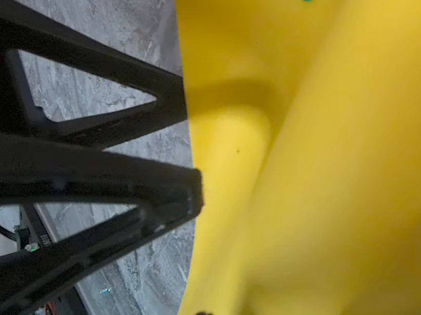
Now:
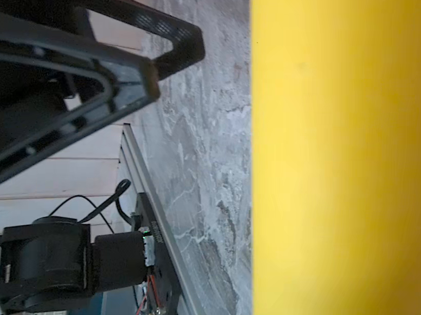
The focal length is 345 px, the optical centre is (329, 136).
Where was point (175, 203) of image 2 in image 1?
[64, 213]
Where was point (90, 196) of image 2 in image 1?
out of view
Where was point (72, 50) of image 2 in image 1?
moved
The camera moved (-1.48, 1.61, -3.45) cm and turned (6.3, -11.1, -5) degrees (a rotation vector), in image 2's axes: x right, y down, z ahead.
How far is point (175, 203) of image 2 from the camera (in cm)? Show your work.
Same point in image 1: (64, 213)
Lens distortion: small, but non-square pixels can throw off triangulation
Depth ≈ 39.6 cm
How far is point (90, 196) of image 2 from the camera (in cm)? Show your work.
Same point in image 1: out of view, so can't triangulate
Depth ≈ 69.0 cm
